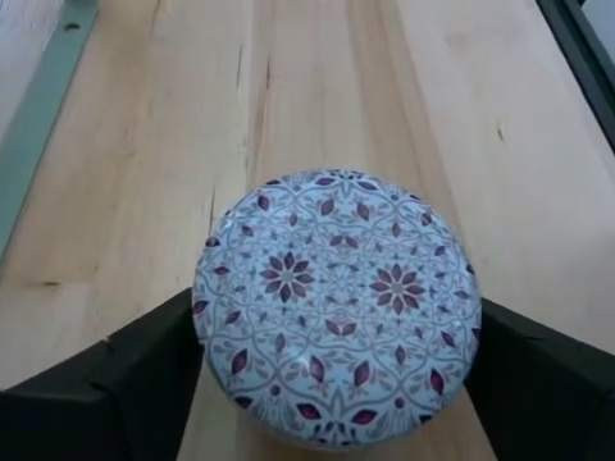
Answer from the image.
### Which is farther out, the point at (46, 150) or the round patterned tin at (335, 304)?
The point at (46, 150).

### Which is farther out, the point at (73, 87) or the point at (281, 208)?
The point at (73, 87).

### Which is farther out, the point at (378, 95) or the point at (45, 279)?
The point at (378, 95).

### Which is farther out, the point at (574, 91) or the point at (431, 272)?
The point at (574, 91).

